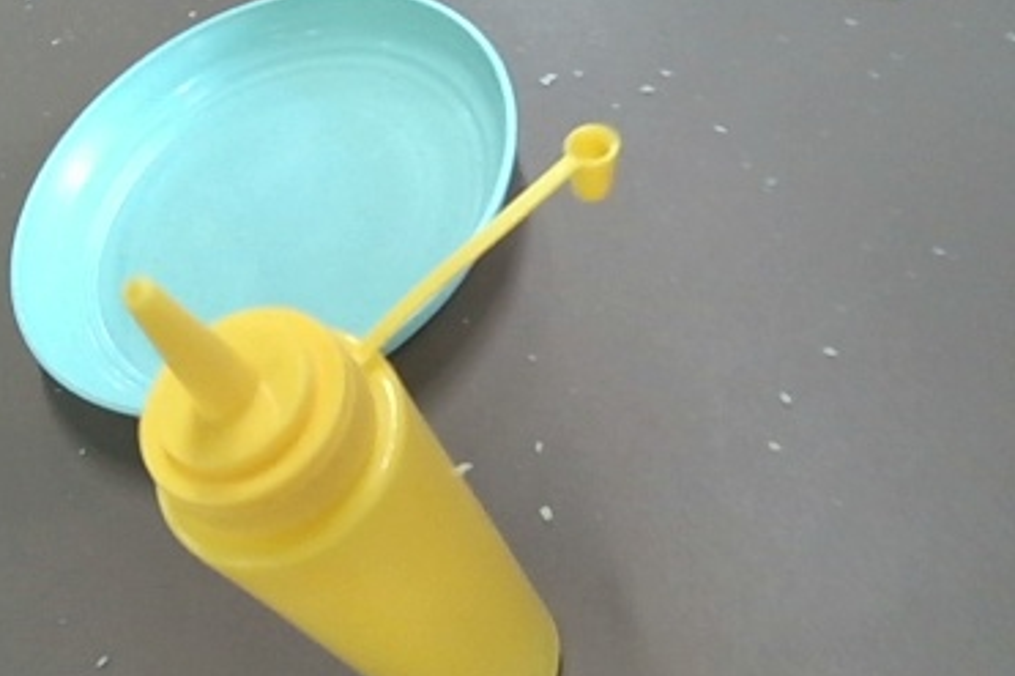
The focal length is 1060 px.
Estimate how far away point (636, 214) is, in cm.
35.6
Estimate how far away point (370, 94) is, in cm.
41.2
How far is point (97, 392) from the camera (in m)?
0.357
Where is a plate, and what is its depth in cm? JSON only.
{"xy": [307, 149], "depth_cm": 41.1}
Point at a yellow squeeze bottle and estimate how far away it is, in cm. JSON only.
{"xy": [307, 480], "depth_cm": 16.7}
